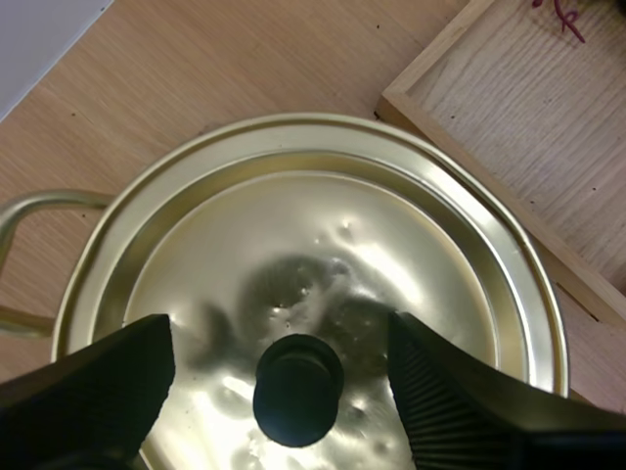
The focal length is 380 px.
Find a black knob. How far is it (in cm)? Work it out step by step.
Location: (298, 389)
Edge pixels: (284, 445), (310, 335)
Apparent size = √((310 - 284)² + (445 - 335)²) = 113 px
Real size ≈ 3.2 cm
Distance from the camera = focal length × real size / apparent size = 380 × 3.2 / 113 = 10.8 cm
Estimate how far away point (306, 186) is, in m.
0.13
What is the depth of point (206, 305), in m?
0.13
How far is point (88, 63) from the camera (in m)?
0.21
